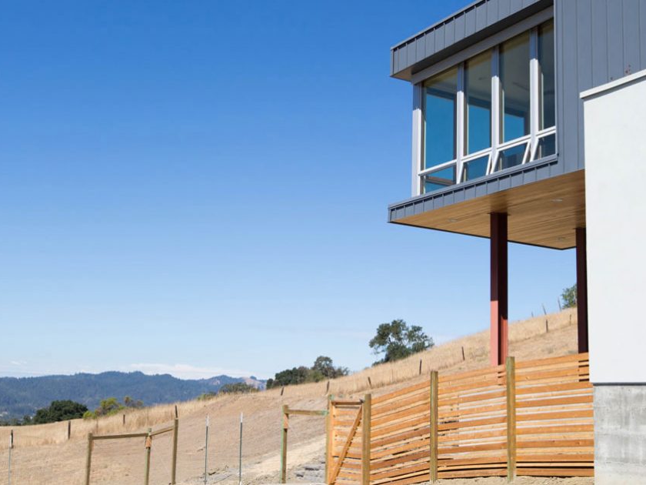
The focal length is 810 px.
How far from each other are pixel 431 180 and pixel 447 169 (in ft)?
1.52

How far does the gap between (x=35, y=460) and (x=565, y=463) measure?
25.4 meters

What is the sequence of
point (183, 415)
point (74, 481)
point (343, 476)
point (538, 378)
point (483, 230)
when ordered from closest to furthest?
point (538, 378) → point (343, 476) → point (483, 230) → point (74, 481) → point (183, 415)

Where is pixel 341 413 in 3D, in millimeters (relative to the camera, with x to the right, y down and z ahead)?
(388, 3507, 16719)

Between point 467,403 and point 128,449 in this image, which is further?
point 128,449

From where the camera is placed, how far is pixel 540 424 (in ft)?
42.5

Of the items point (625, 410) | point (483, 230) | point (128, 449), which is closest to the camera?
point (625, 410)

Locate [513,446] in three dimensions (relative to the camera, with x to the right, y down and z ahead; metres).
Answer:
(3.01, 3.23, 12.84)

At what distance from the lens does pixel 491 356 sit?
17172 mm

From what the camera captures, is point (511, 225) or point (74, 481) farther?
point (74, 481)

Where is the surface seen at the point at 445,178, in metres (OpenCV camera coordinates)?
(2.61, -1.37, 17.27)

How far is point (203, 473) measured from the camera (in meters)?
24.9

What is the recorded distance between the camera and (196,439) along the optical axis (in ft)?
111

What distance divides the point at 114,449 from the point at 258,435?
6832mm

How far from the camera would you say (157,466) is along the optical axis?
2891 cm

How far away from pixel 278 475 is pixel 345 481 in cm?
616

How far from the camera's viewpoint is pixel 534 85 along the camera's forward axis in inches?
611

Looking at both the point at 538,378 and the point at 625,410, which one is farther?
the point at 538,378

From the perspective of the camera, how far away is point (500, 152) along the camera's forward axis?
16.1m

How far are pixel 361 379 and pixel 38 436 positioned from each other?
631 inches

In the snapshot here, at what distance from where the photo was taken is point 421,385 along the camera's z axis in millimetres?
14906

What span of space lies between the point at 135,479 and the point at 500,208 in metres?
14.8

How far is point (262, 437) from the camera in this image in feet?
102
